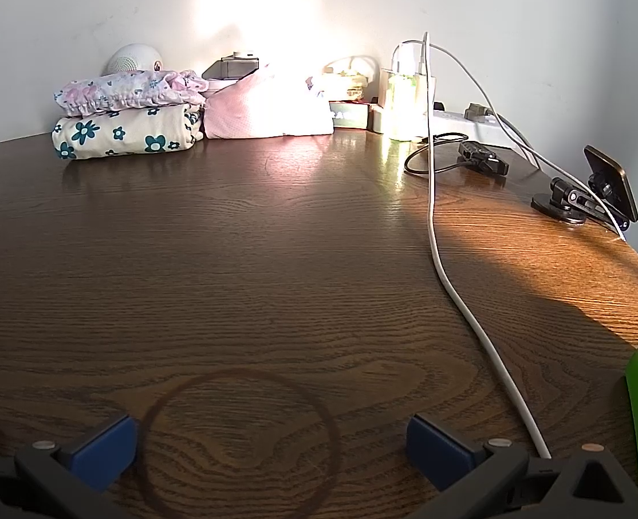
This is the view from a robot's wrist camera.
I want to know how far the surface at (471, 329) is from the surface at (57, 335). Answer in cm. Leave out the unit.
22.2

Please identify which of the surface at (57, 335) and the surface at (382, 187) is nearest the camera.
surface at (57, 335)

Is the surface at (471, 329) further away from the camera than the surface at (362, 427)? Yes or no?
yes

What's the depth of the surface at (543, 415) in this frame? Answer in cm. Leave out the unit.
17.1

